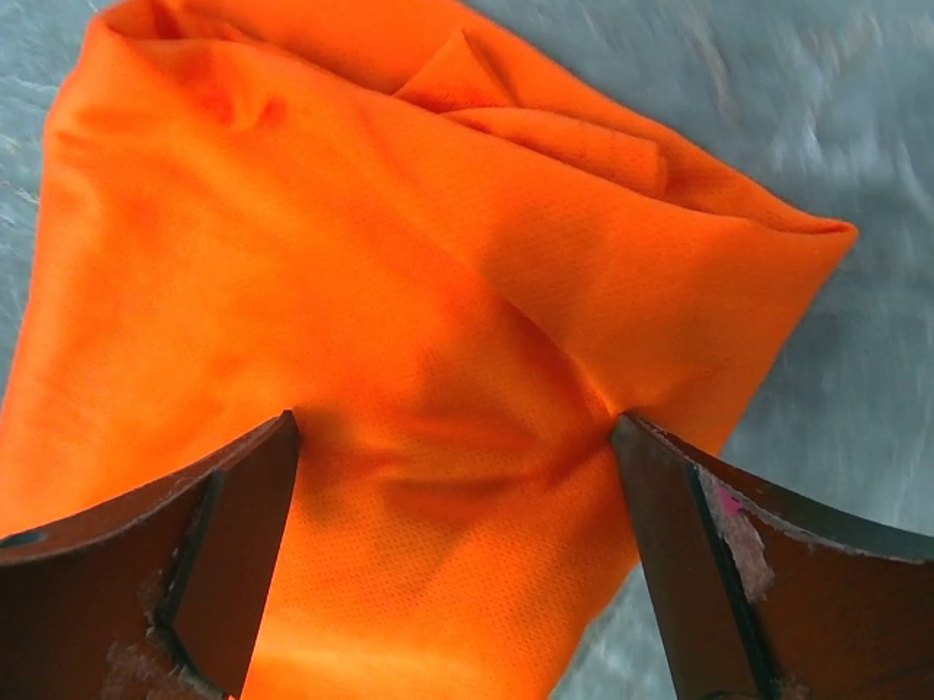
<question>How far is the orange cloth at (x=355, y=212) from the end of the gripper fingers? Round it.</question>
<answer>6 cm.</answer>
